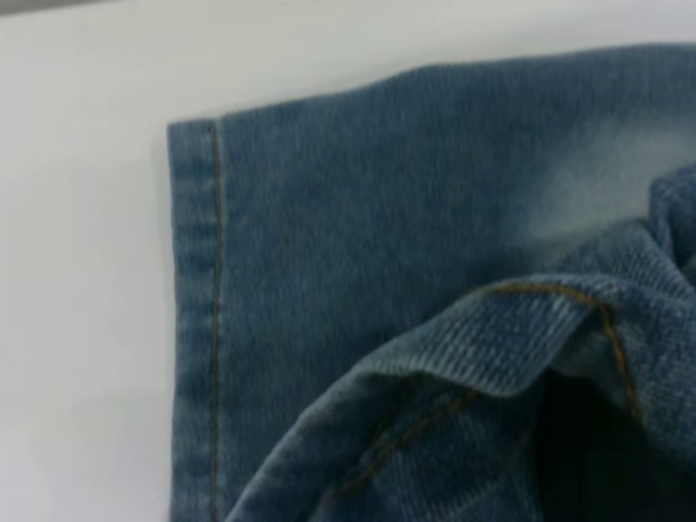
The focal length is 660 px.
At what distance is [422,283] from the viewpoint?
208mm

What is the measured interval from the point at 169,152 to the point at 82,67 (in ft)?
0.15

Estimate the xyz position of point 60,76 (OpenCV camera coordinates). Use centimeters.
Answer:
(-10.4, -6.8, 23.7)

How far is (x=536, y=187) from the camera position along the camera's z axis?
21.4 centimetres

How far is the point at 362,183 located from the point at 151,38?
0.10 m

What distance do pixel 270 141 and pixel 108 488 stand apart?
122mm

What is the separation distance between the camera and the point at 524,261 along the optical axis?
208mm

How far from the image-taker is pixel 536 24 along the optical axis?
259 millimetres

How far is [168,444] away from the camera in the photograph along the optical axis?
20.7cm

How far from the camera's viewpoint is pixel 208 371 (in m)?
0.21

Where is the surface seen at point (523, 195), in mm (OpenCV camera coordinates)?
(54, -24, 214)

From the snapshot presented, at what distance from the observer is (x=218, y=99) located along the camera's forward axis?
0.24m

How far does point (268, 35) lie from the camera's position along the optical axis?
248 mm

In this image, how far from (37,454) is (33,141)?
0.10 meters

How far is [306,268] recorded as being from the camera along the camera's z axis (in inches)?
8.34

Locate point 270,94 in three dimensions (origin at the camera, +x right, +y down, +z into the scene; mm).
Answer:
(-31, -64, 243)

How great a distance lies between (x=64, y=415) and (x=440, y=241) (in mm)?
129

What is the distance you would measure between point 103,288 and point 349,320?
0.08 meters
